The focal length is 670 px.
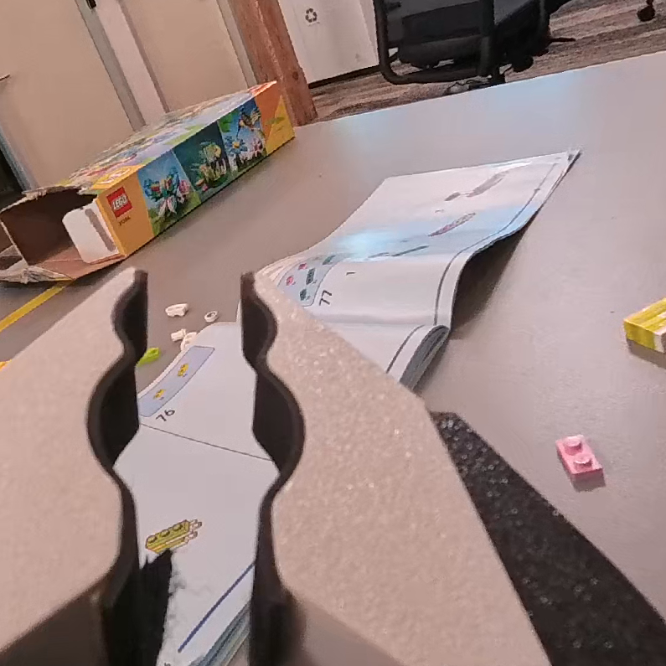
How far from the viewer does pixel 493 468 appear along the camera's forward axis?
0.301 feet

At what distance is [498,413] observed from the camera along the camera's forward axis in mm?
257

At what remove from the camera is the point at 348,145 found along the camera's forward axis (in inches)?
24.65

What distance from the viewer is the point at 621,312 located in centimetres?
28.9

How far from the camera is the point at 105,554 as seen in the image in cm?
7.0

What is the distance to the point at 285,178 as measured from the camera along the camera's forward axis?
610mm

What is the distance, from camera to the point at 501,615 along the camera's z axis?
0.07 metres
